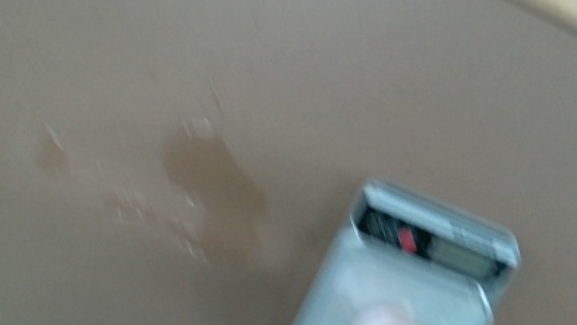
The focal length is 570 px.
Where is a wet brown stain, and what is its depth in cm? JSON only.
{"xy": [202, 167], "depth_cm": 48.6}
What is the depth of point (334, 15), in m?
0.450
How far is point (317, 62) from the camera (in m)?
0.460
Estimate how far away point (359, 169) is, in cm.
48.2
